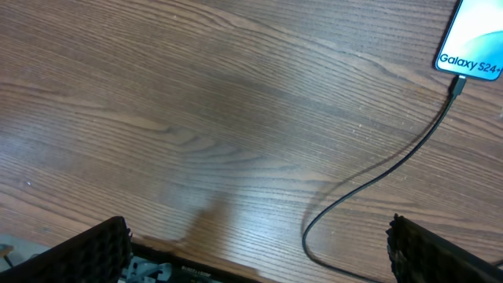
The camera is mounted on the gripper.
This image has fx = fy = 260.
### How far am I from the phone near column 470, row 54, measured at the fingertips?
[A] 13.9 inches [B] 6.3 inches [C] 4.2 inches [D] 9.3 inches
[A]

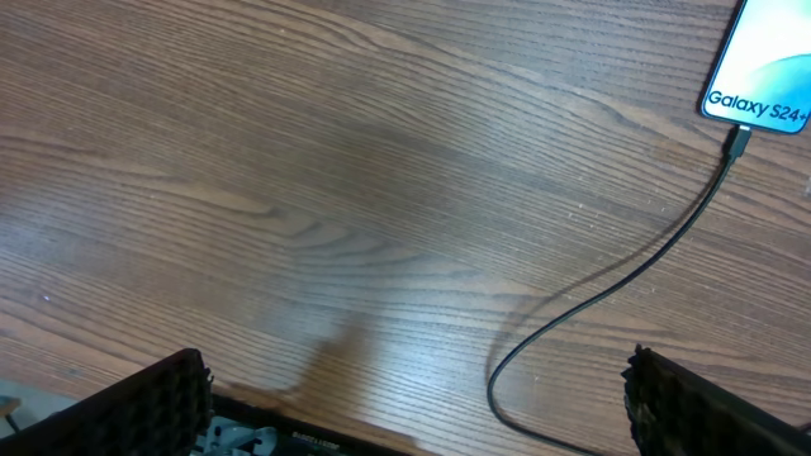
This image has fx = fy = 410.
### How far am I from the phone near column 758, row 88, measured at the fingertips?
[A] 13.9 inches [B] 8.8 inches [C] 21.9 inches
[A]

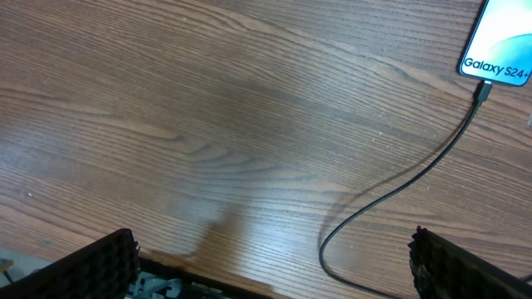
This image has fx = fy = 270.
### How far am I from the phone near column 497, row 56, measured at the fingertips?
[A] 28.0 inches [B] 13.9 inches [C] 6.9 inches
[B]

